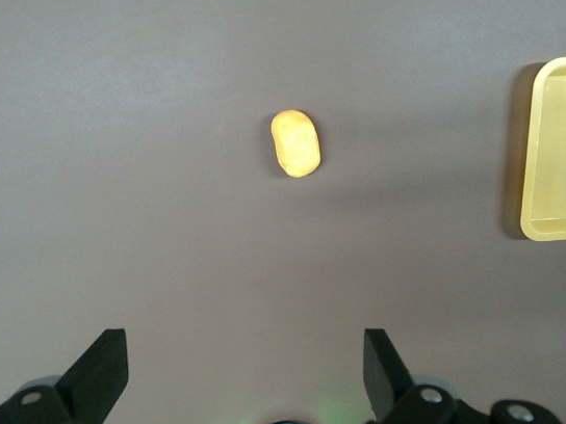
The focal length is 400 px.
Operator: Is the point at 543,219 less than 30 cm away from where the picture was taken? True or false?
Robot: False
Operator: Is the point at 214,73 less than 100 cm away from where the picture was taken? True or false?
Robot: True
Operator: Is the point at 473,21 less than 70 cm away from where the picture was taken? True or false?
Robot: True
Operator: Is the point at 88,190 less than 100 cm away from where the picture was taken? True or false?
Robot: True
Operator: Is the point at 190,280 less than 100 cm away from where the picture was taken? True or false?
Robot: True
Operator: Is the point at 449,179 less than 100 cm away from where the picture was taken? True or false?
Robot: True
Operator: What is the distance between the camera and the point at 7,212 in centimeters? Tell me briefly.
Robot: Maybe 59.8 cm.
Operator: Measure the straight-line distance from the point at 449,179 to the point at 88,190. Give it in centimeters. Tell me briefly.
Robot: Roughly 53.7 cm.
